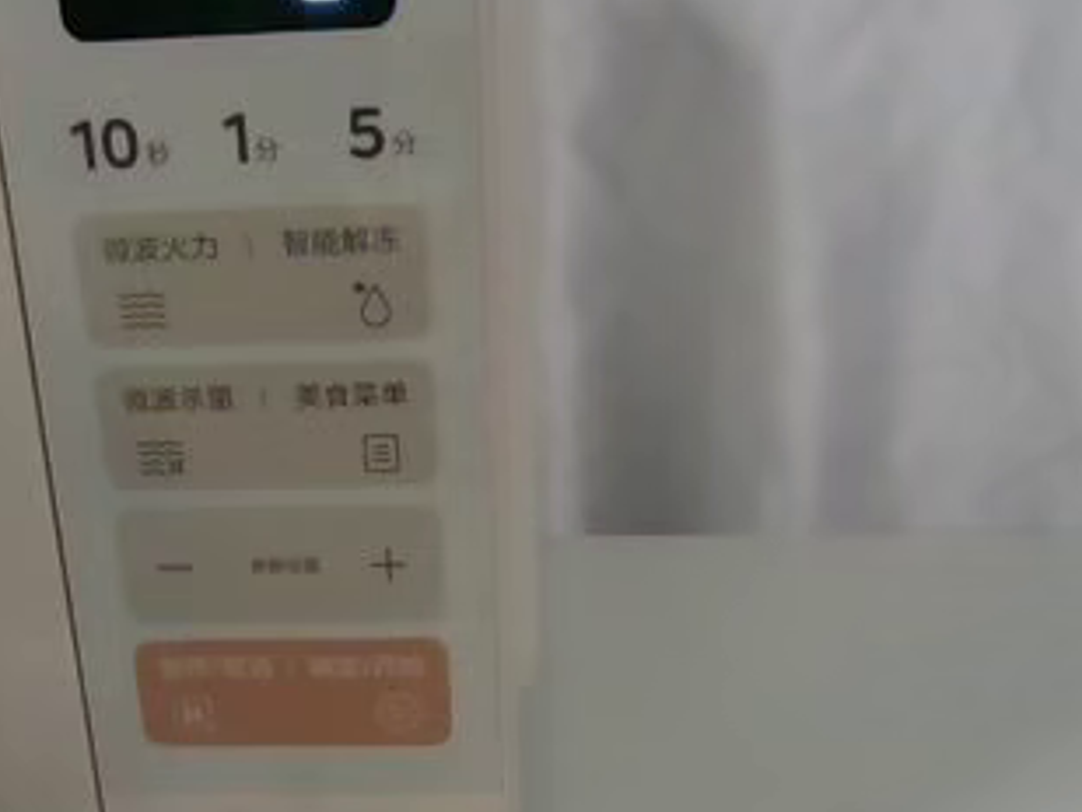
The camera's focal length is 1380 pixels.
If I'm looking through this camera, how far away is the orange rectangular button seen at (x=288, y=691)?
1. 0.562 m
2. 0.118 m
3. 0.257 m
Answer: 3
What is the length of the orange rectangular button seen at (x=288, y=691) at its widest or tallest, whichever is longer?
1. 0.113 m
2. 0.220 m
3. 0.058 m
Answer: 3
